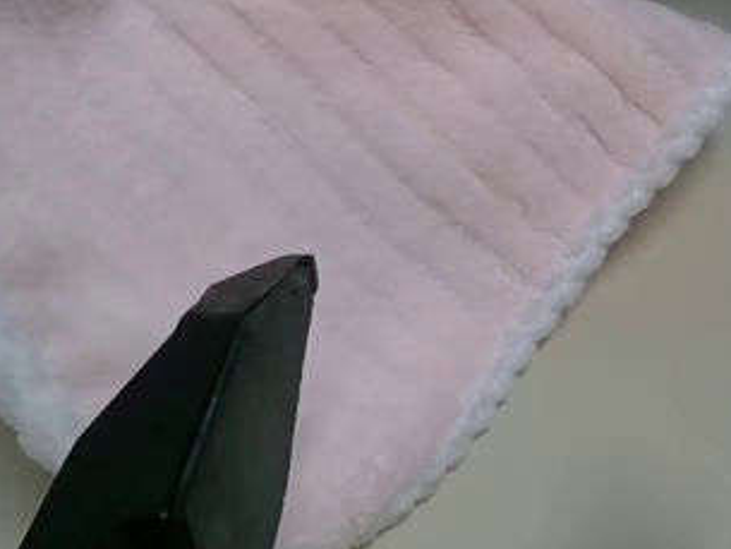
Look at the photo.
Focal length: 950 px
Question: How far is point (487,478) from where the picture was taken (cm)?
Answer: around 19 centimeters

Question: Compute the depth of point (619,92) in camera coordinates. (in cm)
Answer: around 24 centimeters

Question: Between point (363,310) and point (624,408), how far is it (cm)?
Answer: around 6 centimeters

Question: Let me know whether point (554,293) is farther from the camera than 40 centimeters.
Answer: no

